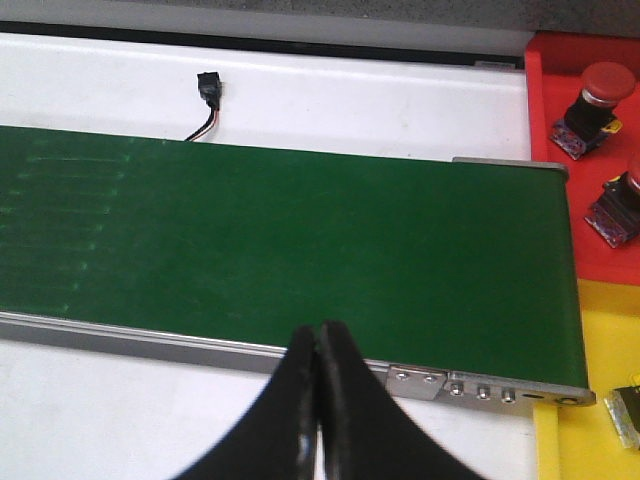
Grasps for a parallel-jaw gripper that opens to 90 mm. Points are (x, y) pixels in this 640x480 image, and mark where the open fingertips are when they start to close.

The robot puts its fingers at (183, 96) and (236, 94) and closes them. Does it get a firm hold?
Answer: Yes

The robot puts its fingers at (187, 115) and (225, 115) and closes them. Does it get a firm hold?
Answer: No

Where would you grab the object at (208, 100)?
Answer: [[189, 97], [231, 92]]

